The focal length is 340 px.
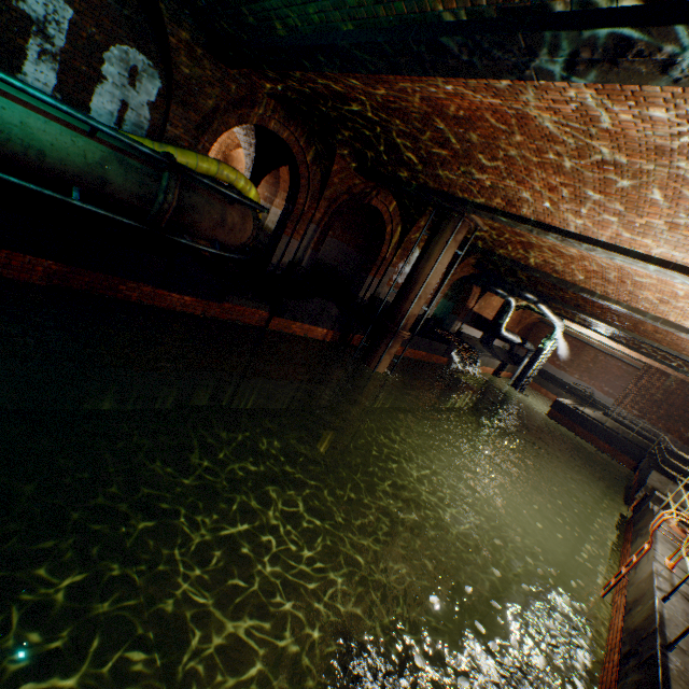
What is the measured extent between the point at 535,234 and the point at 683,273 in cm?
269

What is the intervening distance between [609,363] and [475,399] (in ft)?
43.6

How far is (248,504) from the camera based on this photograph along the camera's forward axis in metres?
9.59

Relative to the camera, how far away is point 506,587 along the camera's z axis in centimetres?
1108

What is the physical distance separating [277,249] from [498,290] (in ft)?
45.0

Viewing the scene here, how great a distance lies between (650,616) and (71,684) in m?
8.20

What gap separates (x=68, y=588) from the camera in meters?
6.14

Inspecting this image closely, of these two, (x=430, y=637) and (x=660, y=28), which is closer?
(x=660, y=28)

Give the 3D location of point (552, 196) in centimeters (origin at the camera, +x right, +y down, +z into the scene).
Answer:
(379, -269, 627)

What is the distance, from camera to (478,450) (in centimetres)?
2206

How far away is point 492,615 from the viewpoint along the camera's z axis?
31.7ft

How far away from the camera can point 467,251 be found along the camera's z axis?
56.2 feet

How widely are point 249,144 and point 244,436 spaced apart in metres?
12.0

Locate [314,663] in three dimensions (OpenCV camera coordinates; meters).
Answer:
(-0.59, 6.33, 6.84)

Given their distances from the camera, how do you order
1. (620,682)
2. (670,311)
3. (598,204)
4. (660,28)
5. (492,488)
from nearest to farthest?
1. (660,28)
2. (620,682)
3. (598,204)
4. (670,311)
5. (492,488)

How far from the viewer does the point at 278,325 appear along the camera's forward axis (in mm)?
10922

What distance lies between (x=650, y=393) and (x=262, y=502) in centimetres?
2327

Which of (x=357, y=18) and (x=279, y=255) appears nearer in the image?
(x=357, y=18)

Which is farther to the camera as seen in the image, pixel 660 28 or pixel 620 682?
pixel 620 682

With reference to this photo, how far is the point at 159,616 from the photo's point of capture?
6297 mm

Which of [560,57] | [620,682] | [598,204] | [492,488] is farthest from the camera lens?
[492,488]

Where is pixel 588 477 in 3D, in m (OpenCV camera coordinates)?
(14.27, 7.78, 20.16)

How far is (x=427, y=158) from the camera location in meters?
7.85
